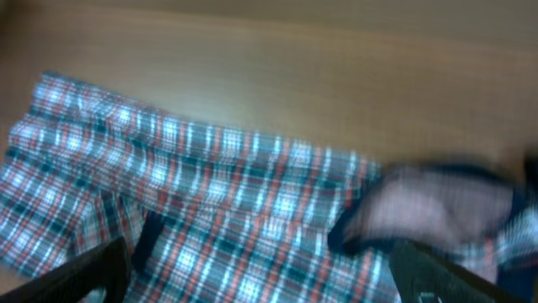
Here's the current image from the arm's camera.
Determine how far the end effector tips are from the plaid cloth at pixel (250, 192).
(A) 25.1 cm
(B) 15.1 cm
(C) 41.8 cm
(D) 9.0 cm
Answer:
(A)
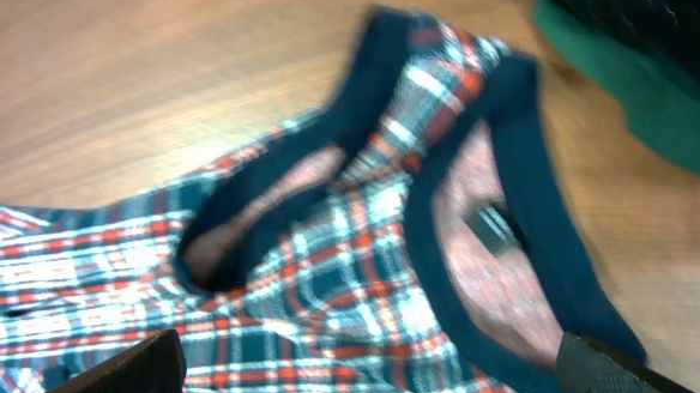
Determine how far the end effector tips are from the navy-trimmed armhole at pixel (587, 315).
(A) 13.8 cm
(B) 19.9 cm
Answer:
(A)
